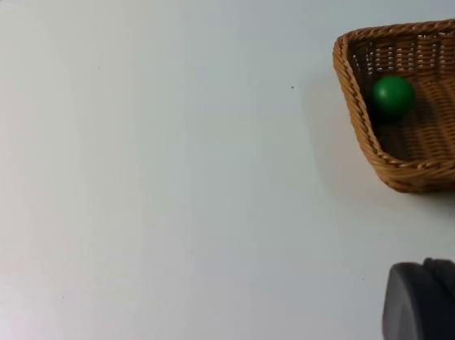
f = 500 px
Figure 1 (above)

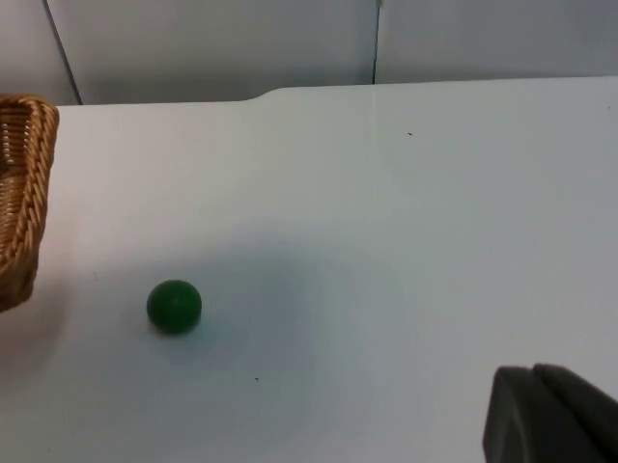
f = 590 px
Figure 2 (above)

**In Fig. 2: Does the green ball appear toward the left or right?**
Left

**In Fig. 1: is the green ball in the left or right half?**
Right

